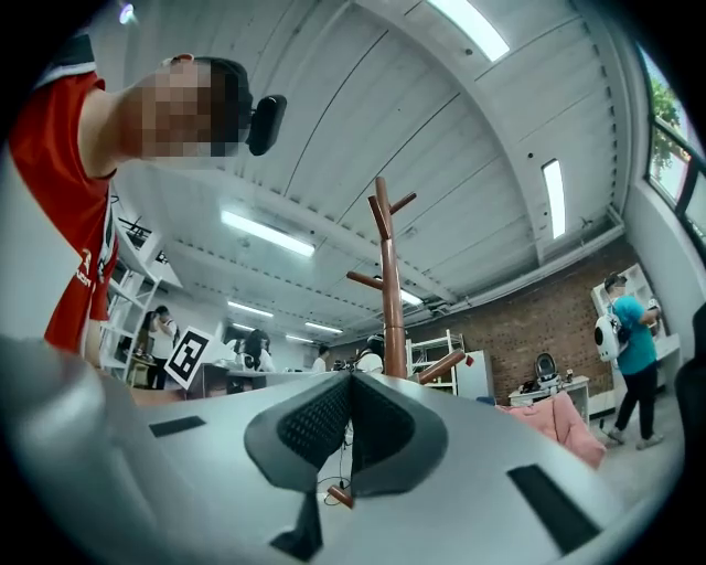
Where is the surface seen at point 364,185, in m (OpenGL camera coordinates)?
(0.109, 1.032, -1.612)

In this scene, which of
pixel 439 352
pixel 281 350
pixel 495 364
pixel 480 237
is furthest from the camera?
pixel 281 350

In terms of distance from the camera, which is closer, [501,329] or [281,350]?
[501,329]

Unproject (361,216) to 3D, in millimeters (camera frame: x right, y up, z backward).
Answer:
(85, 818, -1958)

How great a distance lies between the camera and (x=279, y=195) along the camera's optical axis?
1.722m

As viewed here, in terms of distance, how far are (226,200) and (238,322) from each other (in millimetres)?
5105

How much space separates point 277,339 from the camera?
5255 mm

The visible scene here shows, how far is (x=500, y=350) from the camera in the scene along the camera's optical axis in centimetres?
239.1

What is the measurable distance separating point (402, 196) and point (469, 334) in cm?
307.1

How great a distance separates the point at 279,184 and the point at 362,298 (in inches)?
111.95

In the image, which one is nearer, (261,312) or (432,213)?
(432,213)

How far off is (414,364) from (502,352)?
181.2 centimetres

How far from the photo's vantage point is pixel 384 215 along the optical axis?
39.8cm

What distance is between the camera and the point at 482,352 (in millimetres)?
2227

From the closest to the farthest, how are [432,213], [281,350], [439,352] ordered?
1. [432,213]
2. [439,352]
3. [281,350]

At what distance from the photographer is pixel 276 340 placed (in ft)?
17.113

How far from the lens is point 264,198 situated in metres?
1.667

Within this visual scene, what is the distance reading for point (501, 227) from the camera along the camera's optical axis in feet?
5.935

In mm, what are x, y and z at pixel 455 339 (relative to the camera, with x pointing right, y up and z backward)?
(2059, -1141, -3019)

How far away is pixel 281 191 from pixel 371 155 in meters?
1.059

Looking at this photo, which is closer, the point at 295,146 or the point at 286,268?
the point at 295,146

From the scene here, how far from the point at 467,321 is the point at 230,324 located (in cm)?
716.4

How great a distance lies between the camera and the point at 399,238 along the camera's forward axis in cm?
222.3
